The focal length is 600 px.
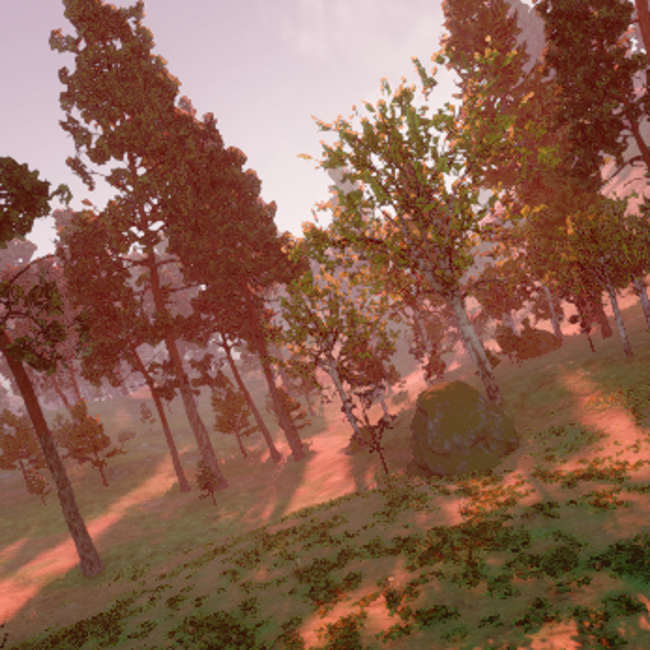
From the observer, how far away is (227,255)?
50.6 m

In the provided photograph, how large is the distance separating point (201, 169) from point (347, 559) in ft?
114

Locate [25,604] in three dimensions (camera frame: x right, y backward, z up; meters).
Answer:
(-17.89, -33.70, -16.68)

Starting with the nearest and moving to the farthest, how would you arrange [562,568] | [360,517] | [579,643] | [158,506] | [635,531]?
[579,643] → [562,568] → [635,531] → [360,517] → [158,506]

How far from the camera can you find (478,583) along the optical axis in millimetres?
19752

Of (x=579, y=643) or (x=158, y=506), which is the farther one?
(x=158, y=506)

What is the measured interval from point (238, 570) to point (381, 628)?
12189mm

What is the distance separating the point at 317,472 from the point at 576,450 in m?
21.5

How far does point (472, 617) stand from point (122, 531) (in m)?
32.7

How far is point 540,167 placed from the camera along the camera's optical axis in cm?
5155

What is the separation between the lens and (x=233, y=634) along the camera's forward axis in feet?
70.6

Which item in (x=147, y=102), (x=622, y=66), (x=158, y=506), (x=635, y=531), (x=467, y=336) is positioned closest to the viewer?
(x=635, y=531)

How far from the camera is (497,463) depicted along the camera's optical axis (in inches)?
1333

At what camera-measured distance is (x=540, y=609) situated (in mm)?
17080

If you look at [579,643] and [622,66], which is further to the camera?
[622,66]

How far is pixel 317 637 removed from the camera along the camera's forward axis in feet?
63.0

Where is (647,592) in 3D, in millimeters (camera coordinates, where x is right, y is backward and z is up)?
(9364, -16316, -7789)

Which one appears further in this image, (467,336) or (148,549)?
(467,336)

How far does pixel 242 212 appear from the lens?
50.6 metres

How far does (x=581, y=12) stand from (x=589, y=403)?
2211 cm

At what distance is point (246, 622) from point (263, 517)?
1871 cm

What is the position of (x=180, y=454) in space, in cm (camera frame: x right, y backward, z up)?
(-1560, -6355, -1423)

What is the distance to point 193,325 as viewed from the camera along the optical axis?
55.9m
